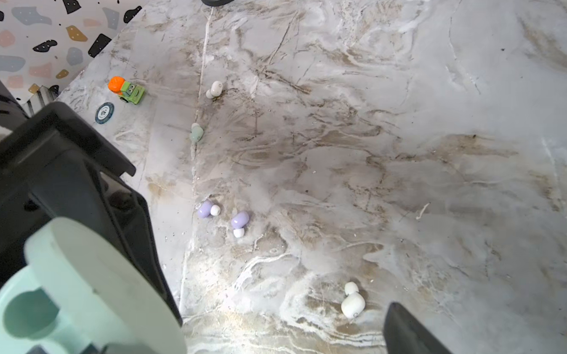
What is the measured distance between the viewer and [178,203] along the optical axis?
0.365 m

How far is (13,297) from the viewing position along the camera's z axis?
0.091m

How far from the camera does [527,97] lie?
28.0 cm

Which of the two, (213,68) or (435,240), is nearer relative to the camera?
(435,240)

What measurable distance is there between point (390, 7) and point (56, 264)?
0.414 m

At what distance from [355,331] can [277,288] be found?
0.262 feet

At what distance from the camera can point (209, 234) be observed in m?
0.337

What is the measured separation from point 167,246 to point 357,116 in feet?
0.894

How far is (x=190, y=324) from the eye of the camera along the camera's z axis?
1.020 ft

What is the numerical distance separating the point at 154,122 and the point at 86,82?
234 millimetres

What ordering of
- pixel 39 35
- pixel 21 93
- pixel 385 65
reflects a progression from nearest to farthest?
pixel 385 65
pixel 39 35
pixel 21 93

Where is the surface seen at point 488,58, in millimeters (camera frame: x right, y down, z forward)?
(212, -116, 302)

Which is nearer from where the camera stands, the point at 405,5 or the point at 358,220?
the point at 358,220

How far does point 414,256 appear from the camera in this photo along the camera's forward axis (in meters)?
0.268

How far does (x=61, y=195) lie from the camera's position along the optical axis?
10.8cm

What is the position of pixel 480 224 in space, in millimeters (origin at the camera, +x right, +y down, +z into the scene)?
(170, 38, 261)

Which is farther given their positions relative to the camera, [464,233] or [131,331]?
[464,233]

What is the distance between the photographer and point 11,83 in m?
0.536

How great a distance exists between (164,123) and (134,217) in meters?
0.305

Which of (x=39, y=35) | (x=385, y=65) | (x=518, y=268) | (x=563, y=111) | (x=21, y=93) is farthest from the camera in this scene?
(x=21, y=93)

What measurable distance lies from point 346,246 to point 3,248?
9.94 inches

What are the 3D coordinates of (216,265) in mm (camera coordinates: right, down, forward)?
(-78, 93, 323)

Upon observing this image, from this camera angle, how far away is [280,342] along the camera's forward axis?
0.916ft
